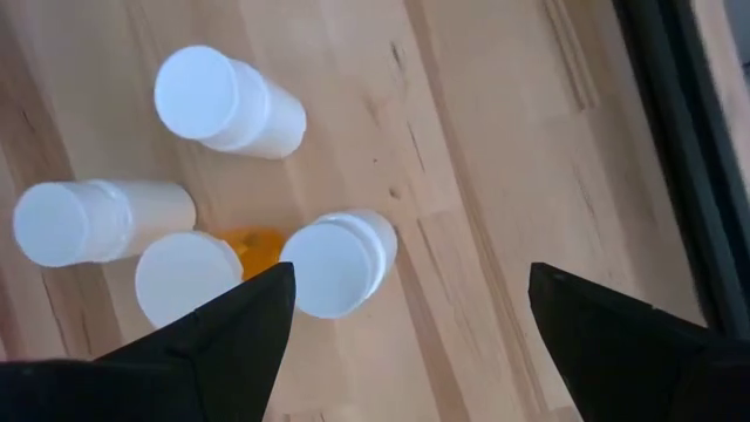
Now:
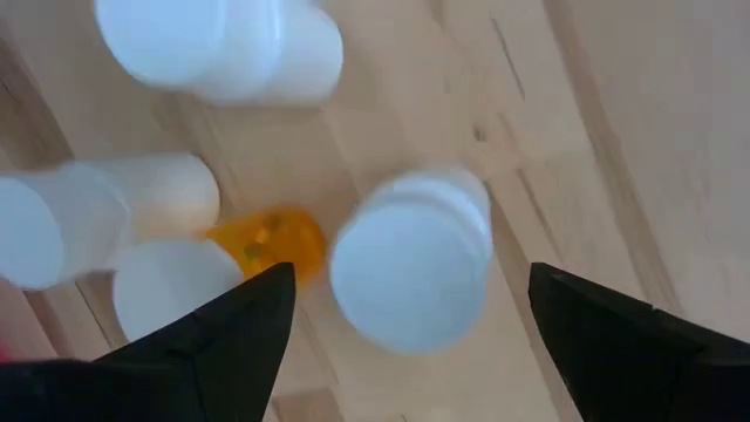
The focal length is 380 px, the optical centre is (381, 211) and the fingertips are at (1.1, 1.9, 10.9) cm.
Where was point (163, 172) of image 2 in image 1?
[158, 194]
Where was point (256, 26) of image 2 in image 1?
[254, 108]
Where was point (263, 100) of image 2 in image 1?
[247, 151]
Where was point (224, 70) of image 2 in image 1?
[230, 132]
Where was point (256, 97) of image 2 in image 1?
[243, 149]
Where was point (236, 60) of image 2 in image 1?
[239, 125]
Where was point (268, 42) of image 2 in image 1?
[260, 118]
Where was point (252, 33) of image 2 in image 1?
[252, 110]
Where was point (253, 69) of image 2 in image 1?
[247, 132]
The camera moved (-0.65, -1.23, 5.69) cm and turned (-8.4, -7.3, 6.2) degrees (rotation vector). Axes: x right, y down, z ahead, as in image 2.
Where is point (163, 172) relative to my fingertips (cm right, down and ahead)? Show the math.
Match in image 1: (158, 194)
Lens distortion: small
Corrected for the turn = (158, 194) rotated by (8.4, 7.3, -6.2) degrees = (213, 161)
Parallax in x = 213 - 163 = 50 px
Pixels from centre = 213 - 381 = -168 px
Depth = (focal length × move right - pixels from centre × move ahead) / parallax = (380 × (-0.65) - (-168) × 5.69) / 50 = (-247 - (-955.92)) / 50 = 708.92 / 50 = 14.2 cm
Right of the camera = (x - centre x) × depth / focal length = (163 - 381) × 14.2 / 380 = -8.1 cm
Down from the camera = (y - centre y) × depth / focal length = (172 - 211) × 14.2 / 380 = -1.5 cm
Offset = (right, down, depth) - fingertips = (-8.1, -1.5, 14.2) - (1.1, 1.9, 10.9) = (-9.2, -3.4, 3.3) cm
Between the fingers? no
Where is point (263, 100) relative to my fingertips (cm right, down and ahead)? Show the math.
Match in image 1: (247, 151)
Lens distortion: small
Corrected for the turn = (247, 151) rotated by (8.4, 7.3, -6.2) degrees = (288, 108)
Parallax in x = 288 - 263 = 25 px
Pixels from centre = 288 - 381 = -93 px
Depth = (focal length × move right - pixels from centre × move ahead) / parallax = (380 × (-0.65) - (-93) × 5.69) / 25 = (-247 - (-529.17)) / 25 = 282.17 / 25 = 11.3 cm
Right of the camera = (x - centre x) × depth / focal length = (263 - 381) × 11.3 / 380 = -3.5 cm
Down from the camera = (y - centre y) × depth / focal length = (100 - 211) × 11.3 / 380 = -3.3 cm
Offset = (right, down, depth) - fingertips = (-3.5, -3.3, 11.3) - (1.1, 1.9, 10.9) = (-4.6, -5.2, 0.4) cm
Between the fingers? no
